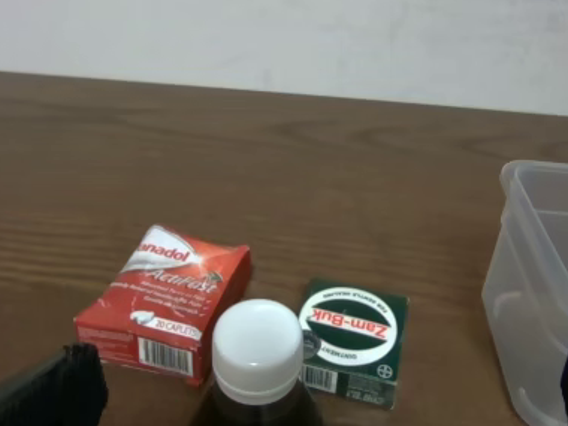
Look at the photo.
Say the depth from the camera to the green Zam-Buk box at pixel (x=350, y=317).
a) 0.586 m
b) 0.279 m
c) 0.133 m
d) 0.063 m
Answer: b
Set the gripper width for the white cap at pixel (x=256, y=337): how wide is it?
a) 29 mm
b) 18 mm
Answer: a
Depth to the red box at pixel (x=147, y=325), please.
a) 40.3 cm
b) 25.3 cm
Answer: b
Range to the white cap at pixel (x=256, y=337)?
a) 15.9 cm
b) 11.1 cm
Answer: a
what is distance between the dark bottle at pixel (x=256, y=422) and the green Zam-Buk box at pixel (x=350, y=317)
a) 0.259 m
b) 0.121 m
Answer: b
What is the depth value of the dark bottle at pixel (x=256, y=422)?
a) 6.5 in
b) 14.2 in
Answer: a
